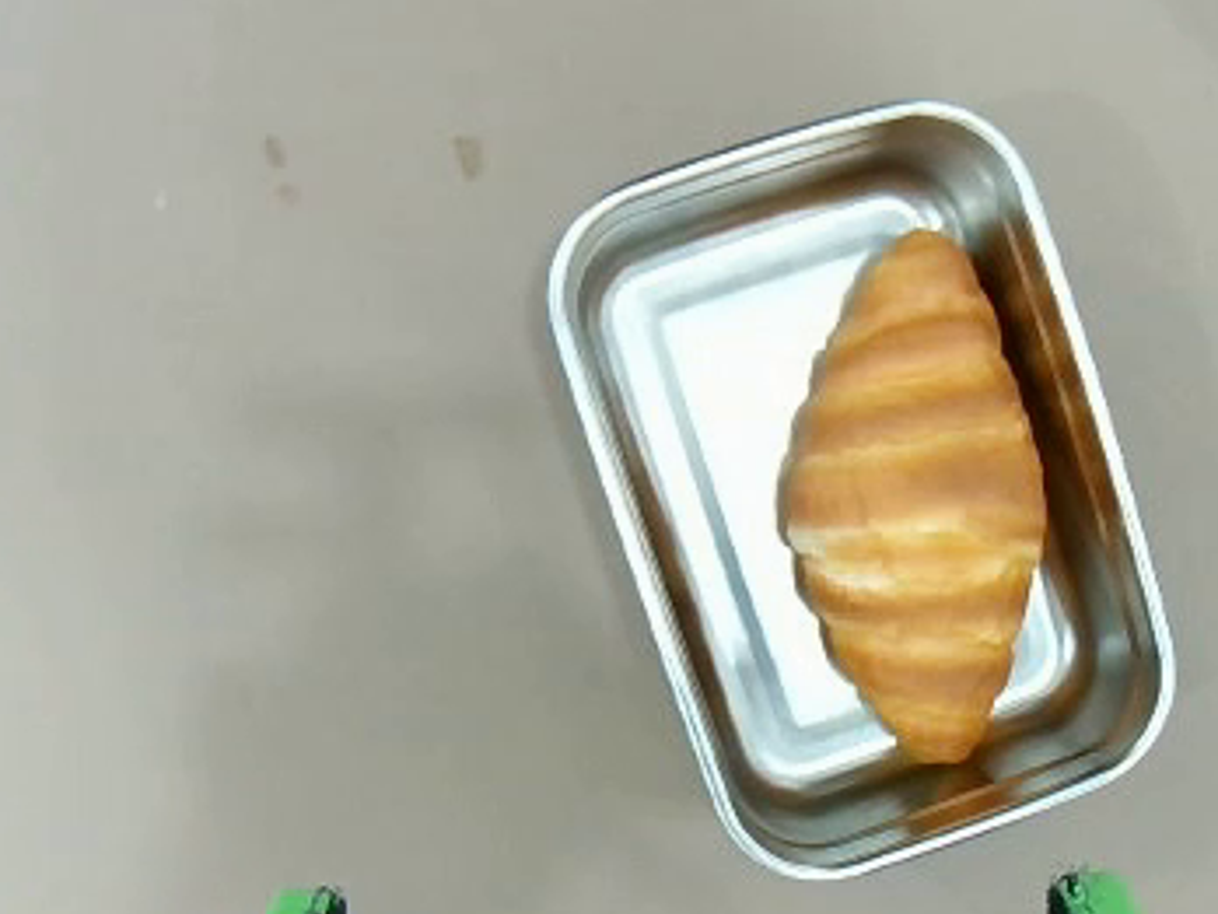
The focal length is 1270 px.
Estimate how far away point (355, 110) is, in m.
0.349
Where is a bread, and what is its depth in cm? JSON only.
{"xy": [911, 478], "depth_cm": 32.2}
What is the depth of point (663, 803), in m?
0.374
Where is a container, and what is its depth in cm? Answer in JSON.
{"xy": [701, 281], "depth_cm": 35.6}
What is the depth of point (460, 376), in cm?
35.9
